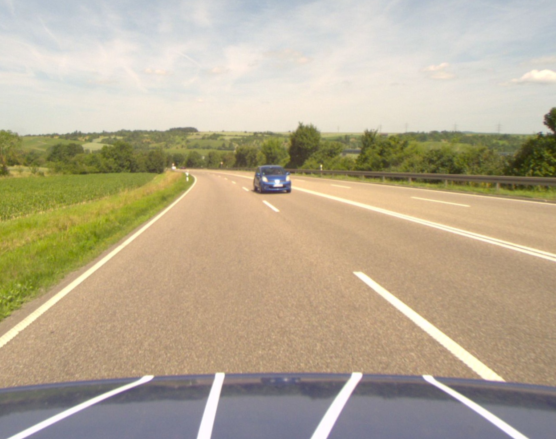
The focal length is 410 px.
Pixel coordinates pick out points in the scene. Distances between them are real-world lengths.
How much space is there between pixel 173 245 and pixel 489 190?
1939 centimetres

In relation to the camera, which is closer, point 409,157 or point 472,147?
point 472,147

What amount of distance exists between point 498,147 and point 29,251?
25.5m

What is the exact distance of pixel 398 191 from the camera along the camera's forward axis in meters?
23.6

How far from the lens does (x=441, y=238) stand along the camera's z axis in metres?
9.25

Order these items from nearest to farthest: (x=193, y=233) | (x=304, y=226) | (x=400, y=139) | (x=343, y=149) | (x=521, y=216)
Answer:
(x=193, y=233) → (x=304, y=226) → (x=521, y=216) → (x=400, y=139) → (x=343, y=149)

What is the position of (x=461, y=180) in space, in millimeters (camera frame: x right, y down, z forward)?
(9001, -2075, 21860)

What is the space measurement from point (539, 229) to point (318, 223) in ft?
16.8

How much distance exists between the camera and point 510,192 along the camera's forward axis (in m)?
21.6

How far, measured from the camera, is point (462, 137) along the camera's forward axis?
2781 cm

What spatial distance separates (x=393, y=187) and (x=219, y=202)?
13.4 meters

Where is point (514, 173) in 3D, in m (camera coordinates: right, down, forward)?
(11.32, -2.39, 21.54)

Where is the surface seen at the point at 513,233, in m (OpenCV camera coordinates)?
(5.17, 0.25, 10.06)

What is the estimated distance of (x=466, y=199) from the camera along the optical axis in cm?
1882

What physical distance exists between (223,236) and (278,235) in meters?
1.32

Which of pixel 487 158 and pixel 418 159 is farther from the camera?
pixel 418 159

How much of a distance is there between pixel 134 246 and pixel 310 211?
742 centimetres

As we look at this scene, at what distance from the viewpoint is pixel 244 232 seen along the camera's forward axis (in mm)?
10110

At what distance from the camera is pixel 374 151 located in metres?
40.6

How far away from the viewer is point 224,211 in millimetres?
14765

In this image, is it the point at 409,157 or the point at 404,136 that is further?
the point at 404,136

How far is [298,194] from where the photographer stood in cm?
2207

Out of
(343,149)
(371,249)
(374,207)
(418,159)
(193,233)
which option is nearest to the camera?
(371,249)
